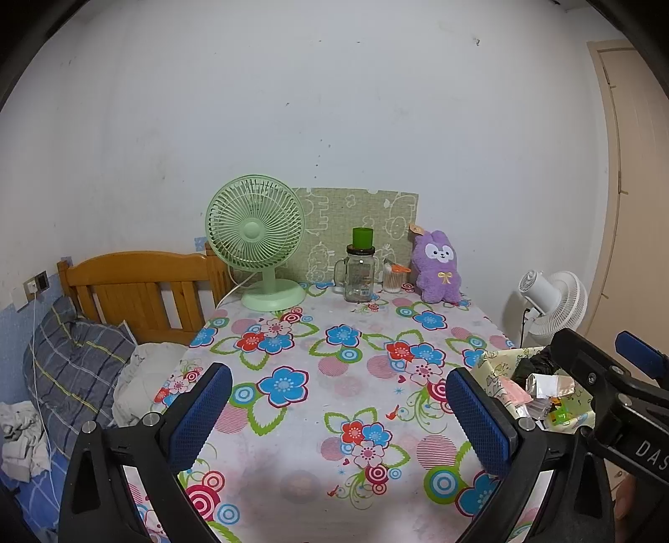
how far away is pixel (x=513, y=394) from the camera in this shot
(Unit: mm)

It's 255 millimetres away.

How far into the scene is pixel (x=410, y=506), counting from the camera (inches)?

It's 8.2 inches away.

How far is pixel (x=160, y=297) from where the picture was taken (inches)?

It's roughly 30.3 inches from the lens.

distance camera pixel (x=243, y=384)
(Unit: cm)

Depth: 39.1 centimetres.

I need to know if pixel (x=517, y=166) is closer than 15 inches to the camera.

No

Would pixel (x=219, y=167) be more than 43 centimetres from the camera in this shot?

Yes

